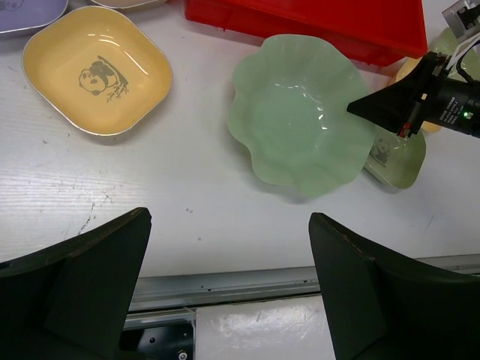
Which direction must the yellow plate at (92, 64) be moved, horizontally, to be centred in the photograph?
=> right
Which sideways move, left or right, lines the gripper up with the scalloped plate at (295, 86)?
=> right
